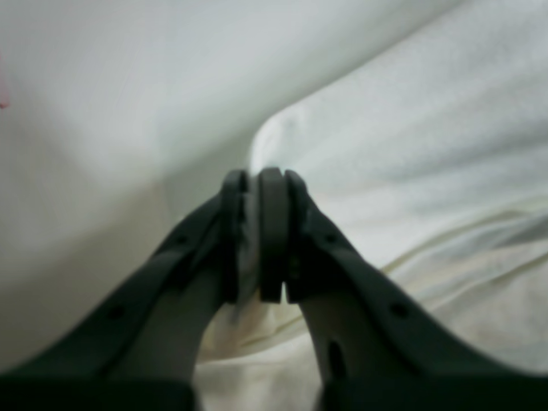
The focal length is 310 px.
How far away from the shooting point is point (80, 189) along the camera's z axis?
0.741 feet

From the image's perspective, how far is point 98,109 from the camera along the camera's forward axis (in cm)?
22.2

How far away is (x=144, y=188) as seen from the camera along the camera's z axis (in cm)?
21.7

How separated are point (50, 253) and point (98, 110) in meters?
0.116

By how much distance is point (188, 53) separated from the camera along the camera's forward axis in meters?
0.209

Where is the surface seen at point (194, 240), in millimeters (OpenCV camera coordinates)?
(-22, 10, 85)

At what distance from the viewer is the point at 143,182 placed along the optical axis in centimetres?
21.7

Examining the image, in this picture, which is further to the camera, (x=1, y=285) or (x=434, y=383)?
(x=1, y=285)

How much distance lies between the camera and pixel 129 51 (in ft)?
0.714

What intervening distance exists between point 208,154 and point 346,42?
0.110 metres

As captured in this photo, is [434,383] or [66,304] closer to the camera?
[434,383]

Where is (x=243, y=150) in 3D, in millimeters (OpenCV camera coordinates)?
(-20, -35, 202)

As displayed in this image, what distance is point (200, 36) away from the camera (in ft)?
0.683

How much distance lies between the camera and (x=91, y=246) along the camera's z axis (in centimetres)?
22.6

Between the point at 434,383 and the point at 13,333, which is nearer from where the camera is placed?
the point at 434,383

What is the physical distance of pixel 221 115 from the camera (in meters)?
0.205

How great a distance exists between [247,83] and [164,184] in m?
0.089

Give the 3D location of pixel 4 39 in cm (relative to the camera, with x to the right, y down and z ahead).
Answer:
(-21.3, -13.1, 23.4)

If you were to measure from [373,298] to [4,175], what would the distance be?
29.3 centimetres

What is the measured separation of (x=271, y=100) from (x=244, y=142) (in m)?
0.031

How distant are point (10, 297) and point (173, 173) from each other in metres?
0.174
